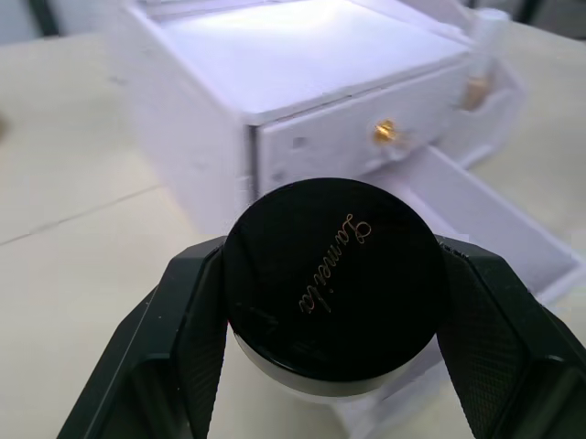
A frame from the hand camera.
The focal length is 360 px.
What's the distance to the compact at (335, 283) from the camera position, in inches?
3.0
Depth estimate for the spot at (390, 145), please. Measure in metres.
0.208
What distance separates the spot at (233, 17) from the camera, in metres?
0.231
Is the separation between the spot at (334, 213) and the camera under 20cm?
yes
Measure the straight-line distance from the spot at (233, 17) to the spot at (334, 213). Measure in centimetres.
20.1
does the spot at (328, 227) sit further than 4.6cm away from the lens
yes
